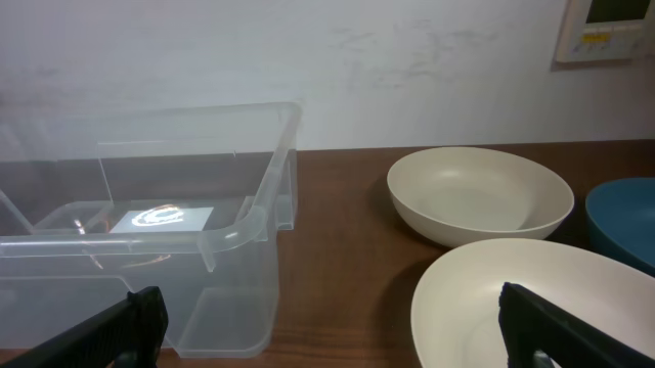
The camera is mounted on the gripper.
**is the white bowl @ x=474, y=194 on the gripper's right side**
yes

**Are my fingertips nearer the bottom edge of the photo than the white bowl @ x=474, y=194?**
yes

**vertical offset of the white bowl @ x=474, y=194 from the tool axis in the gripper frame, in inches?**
down 5.1 inches

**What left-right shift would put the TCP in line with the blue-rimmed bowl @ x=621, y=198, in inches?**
right 12.9 inches

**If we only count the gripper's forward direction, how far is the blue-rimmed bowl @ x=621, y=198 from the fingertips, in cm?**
25.6 centimetres

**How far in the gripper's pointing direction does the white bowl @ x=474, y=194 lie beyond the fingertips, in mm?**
332 millimetres

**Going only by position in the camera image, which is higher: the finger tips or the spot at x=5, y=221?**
the spot at x=5, y=221

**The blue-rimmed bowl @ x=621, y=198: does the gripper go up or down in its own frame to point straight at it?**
down

